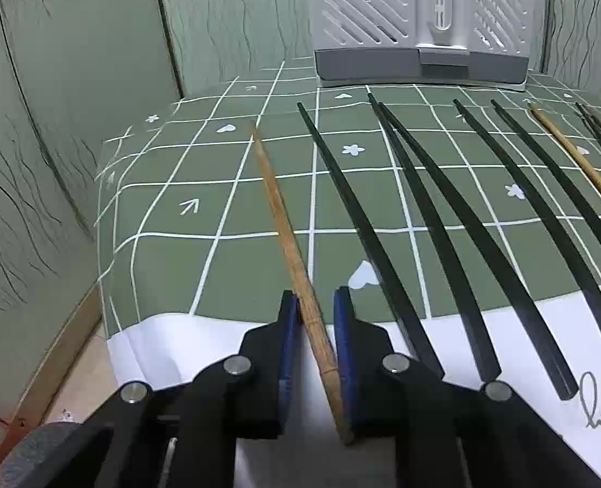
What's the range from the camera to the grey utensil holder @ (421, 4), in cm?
It's 23.9 centimeters away.

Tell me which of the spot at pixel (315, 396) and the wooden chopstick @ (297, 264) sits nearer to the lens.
I'd say the spot at pixel (315, 396).

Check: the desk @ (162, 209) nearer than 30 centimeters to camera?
Yep

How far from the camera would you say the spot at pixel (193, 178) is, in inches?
The depth is 8.2 inches.

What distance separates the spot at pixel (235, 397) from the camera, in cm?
Roughly 7.2 centimeters from the viewpoint.

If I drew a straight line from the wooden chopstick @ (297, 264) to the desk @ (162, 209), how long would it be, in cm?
9.5 centimeters

